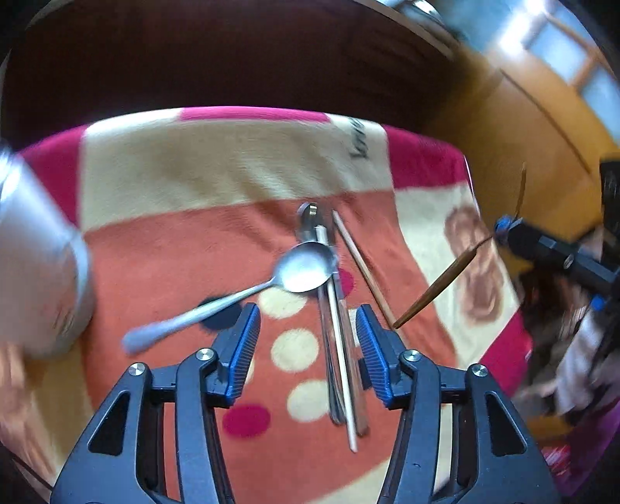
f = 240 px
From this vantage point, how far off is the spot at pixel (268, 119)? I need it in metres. ~0.201 m
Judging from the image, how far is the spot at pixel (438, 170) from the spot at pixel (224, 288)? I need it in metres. ~0.352 m
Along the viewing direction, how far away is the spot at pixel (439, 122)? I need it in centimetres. ~84.9 cm
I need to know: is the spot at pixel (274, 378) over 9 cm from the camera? yes
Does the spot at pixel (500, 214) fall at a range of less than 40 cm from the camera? no
